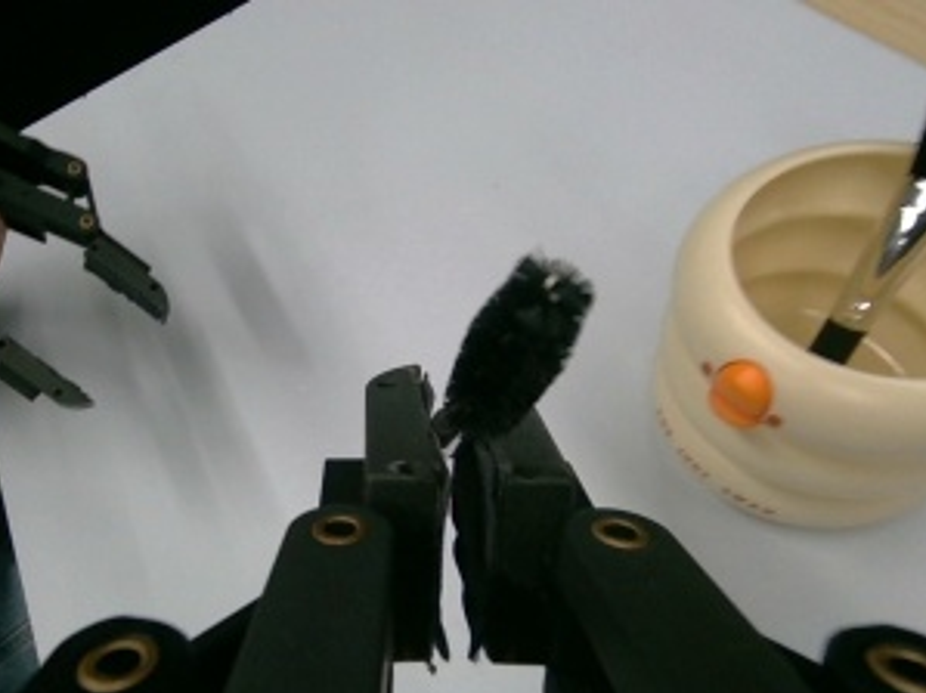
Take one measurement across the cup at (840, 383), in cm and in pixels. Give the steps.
Actual span ≈ 12.2 cm
Endpoints: (840, 143), (840, 527)
Apparent span = 527 − 143 = 384 px
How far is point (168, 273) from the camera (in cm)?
38.5
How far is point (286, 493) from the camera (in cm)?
30.0
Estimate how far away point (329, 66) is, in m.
0.436
